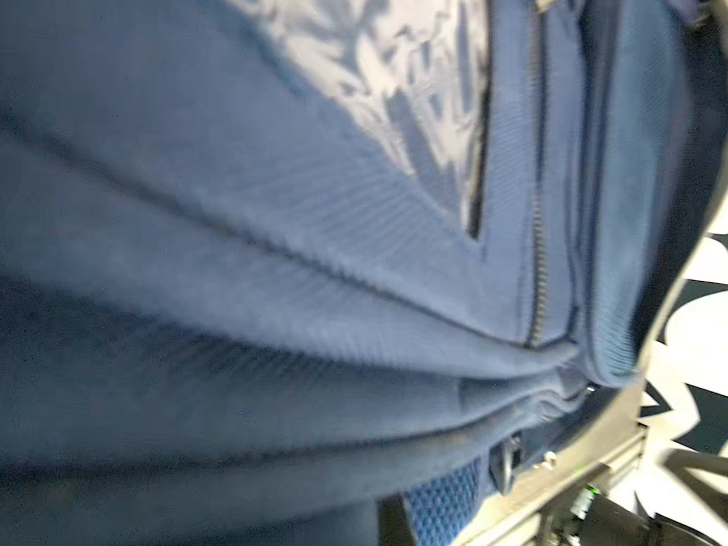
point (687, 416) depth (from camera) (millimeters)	624
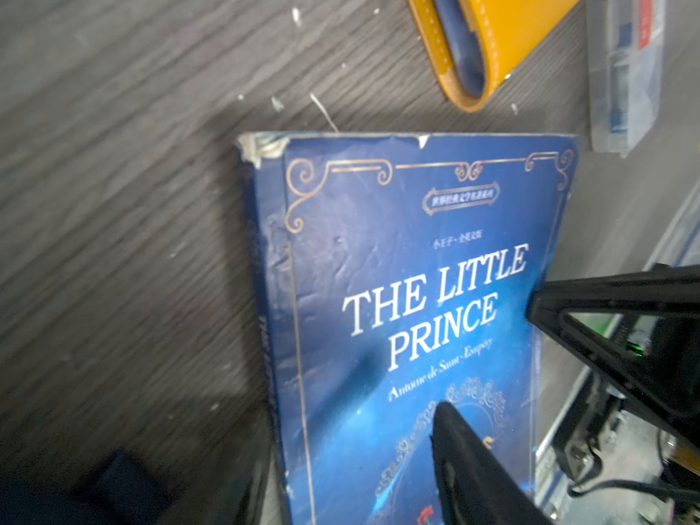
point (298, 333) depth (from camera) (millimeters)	80
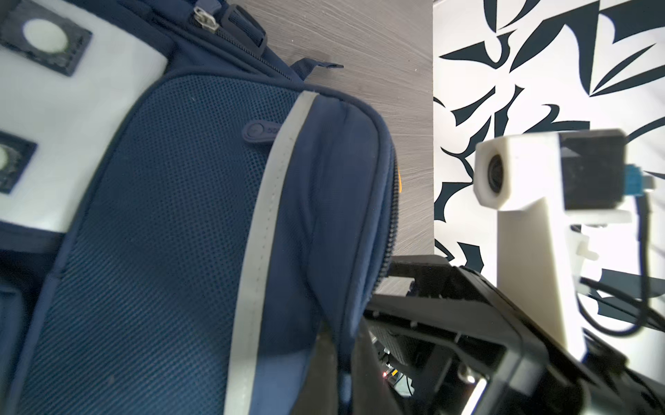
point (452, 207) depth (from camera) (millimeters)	683
